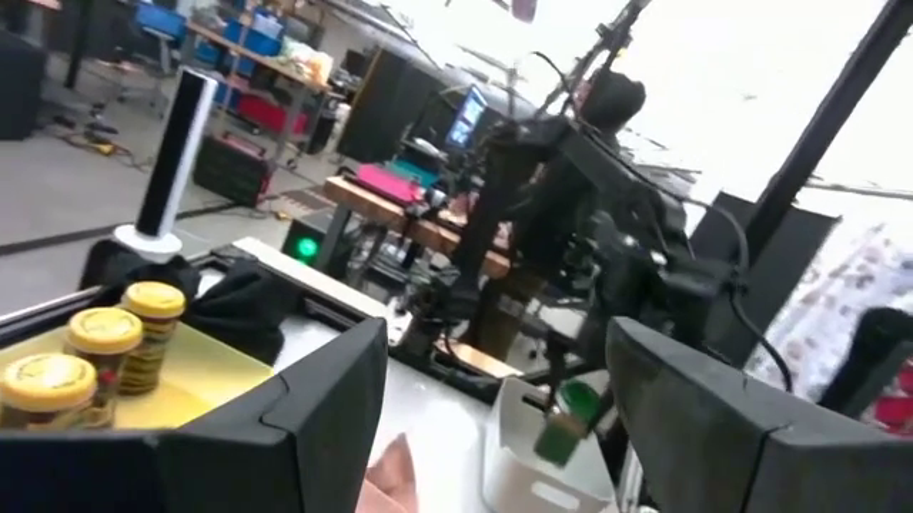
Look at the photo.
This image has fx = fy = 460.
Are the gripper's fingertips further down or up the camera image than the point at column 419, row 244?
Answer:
down
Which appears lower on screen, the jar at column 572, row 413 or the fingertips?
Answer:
the jar at column 572, row 413
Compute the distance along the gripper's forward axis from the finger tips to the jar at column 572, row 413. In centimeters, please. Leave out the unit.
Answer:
32.2
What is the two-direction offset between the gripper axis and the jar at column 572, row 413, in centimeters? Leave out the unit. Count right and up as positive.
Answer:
+11.3, -27.6
